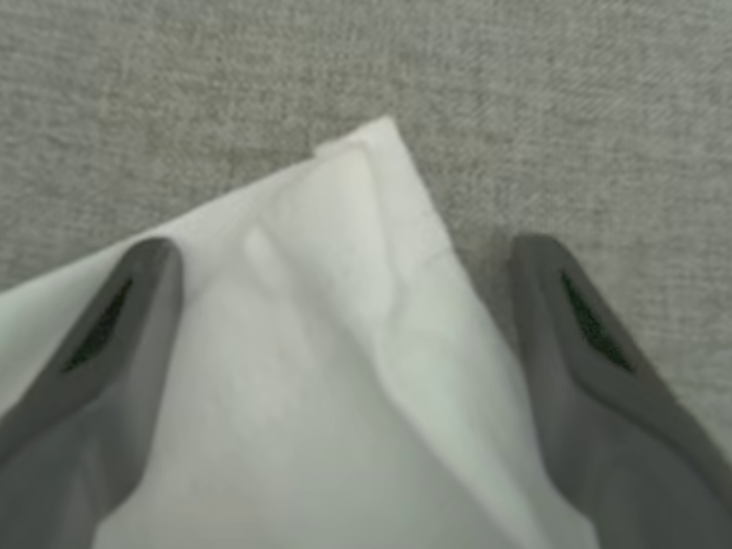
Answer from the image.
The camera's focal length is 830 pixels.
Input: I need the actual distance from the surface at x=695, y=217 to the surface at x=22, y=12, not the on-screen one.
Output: The distance is about 3.7 inches.
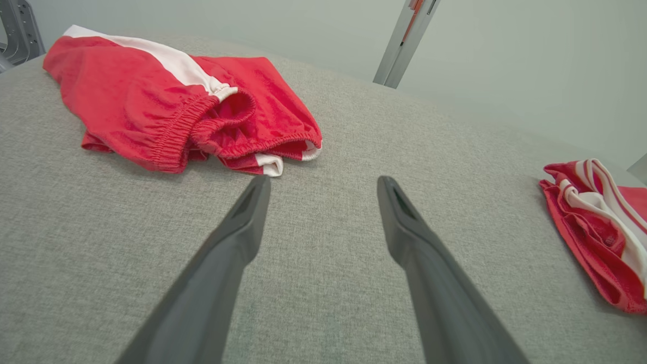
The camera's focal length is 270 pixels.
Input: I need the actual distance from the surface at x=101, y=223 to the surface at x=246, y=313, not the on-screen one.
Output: The distance is about 4.2 inches.
